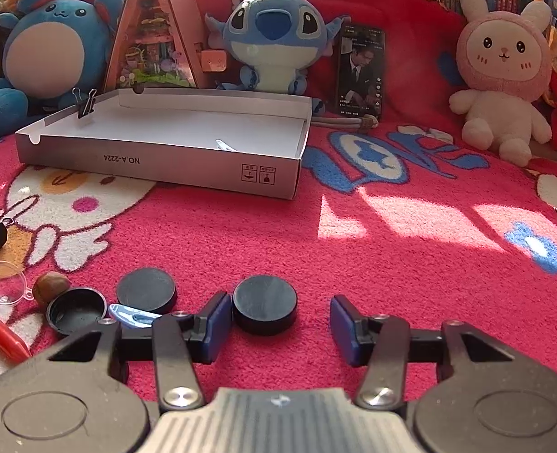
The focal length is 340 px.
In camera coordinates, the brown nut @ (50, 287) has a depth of fifteen centimetres.
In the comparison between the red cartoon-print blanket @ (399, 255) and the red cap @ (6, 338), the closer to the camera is the red cap.
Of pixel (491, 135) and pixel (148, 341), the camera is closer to pixel (148, 341).
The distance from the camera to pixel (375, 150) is thirty-six centimetres.
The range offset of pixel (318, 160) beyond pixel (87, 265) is fifteen centimetres.
